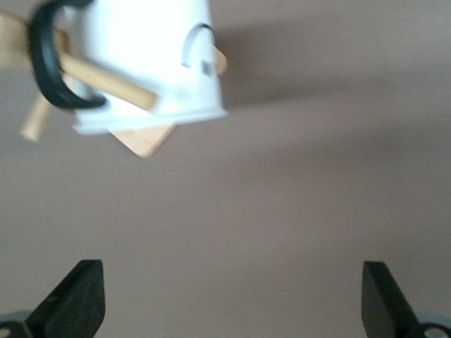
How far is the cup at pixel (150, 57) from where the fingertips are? 13.8 cm
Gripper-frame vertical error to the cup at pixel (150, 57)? 8.9 cm up
